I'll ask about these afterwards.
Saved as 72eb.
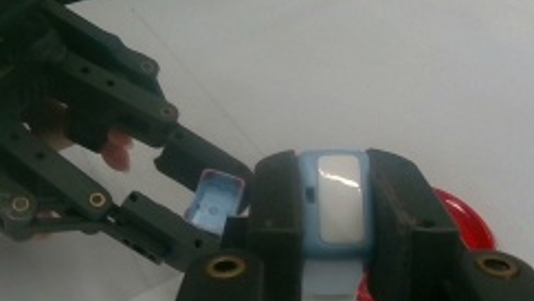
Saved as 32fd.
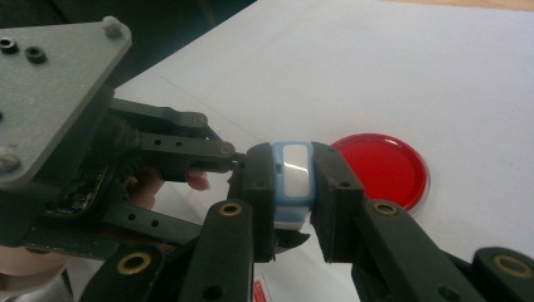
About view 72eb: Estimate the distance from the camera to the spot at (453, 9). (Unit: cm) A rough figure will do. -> 40 cm
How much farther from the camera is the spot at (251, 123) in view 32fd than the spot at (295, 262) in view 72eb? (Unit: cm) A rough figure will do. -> 22 cm
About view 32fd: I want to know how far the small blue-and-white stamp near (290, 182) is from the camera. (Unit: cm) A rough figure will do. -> 9 cm
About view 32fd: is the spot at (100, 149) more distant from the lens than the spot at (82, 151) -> yep
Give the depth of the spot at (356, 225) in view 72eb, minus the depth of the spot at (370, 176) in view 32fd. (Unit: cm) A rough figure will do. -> -11 cm
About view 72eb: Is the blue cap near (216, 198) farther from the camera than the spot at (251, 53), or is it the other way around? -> the spot at (251, 53)
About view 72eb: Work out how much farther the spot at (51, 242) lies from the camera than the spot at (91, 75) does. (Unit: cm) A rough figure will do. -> 8 cm
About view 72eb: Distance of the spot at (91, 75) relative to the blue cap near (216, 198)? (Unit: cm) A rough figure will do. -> 7 cm
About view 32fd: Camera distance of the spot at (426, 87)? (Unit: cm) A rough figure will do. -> 26 cm
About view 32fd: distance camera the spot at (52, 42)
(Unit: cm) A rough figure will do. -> 8 cm
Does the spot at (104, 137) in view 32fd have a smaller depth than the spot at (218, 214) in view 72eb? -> yep
